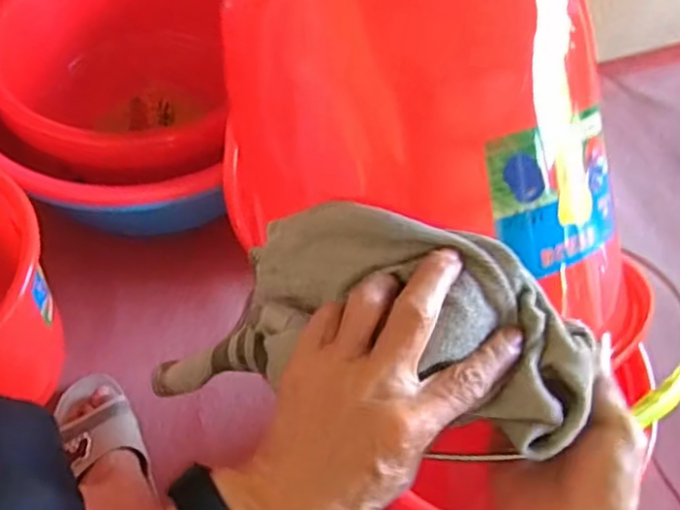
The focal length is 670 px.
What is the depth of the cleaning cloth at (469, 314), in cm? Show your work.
Endpoints: (162, 365), (578, 436)
True size ≈ 25.6 cm
Apparent size = √((578 − 162)² + (436 − 365)²) = 422 px
Depth = focal length × true size ÷ apparent size = 670 × 25.6 ÷ 422 = 40.6 cm
